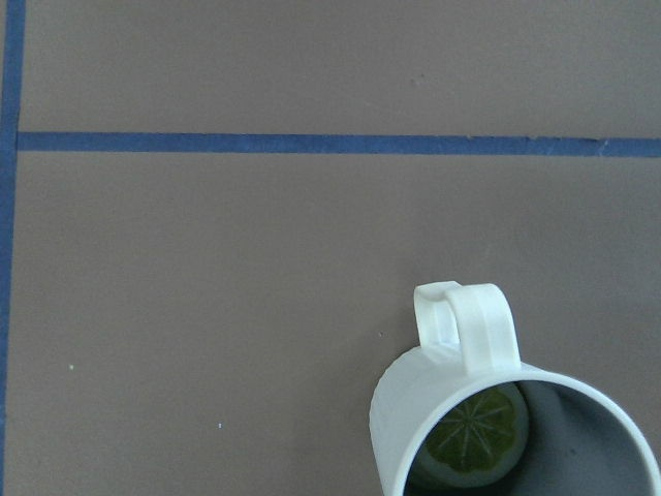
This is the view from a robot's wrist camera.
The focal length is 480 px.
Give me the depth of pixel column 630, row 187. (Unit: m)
0.248 metres.
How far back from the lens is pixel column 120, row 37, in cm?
24.6 centimetres.
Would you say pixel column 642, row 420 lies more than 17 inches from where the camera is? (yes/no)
No.
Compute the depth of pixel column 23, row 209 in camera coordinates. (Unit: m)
0.241 metres.
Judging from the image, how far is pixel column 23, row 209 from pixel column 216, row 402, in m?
0.137 metres.
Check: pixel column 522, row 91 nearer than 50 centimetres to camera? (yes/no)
Yes.
